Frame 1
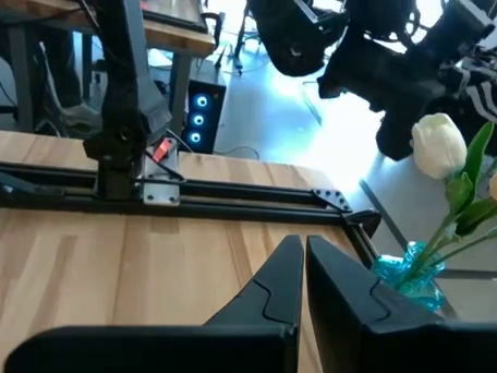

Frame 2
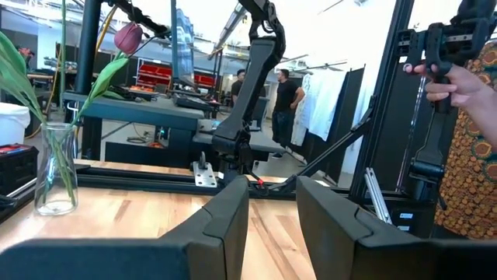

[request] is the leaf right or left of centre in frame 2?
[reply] Left
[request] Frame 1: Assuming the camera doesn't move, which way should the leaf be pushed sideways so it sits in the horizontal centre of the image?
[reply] Left
